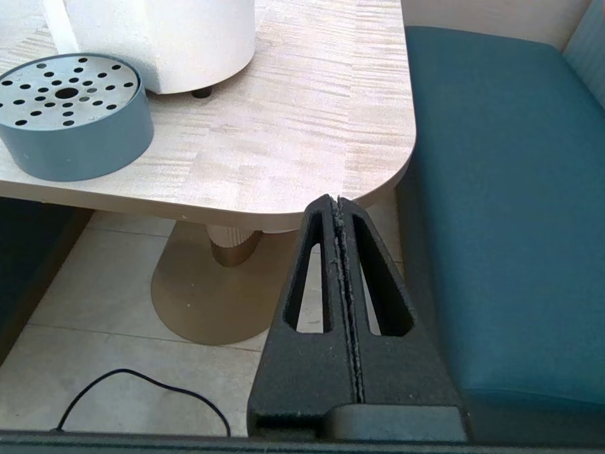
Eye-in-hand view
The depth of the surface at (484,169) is 85.2 centimeters.
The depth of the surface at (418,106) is 100.0 centimeters.
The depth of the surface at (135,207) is 32.9 centimeters.
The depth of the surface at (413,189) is 90.9 centimeters.
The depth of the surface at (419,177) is 86.4 centimeters.
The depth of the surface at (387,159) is 37.7 centimeters.
